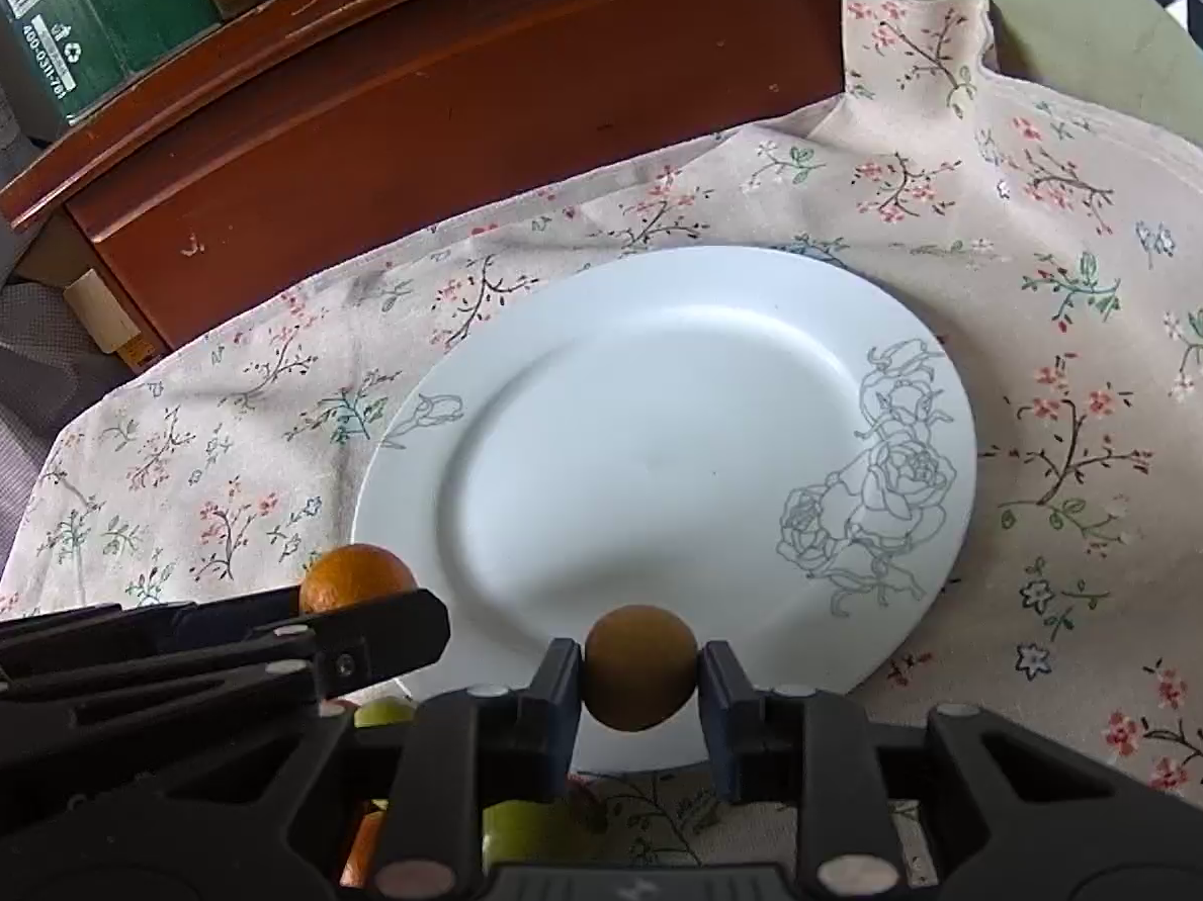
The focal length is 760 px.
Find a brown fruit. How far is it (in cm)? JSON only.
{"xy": [636, 651], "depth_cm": 13.8}
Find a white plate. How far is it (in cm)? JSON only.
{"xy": [738, 442], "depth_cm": 24.0}
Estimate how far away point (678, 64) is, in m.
0.320
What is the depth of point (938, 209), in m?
0.291
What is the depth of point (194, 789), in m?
0.072
